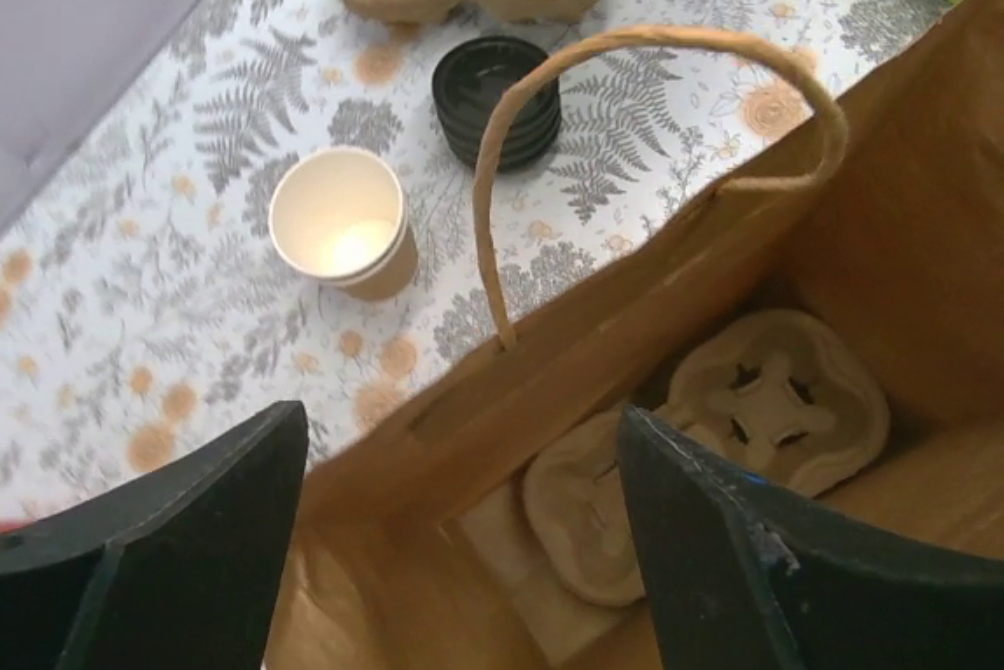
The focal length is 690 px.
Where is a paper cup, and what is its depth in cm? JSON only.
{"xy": [338, 226], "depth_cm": 46.3}
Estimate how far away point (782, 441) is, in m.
0.424
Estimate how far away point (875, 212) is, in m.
0.284
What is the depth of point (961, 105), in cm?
21.5
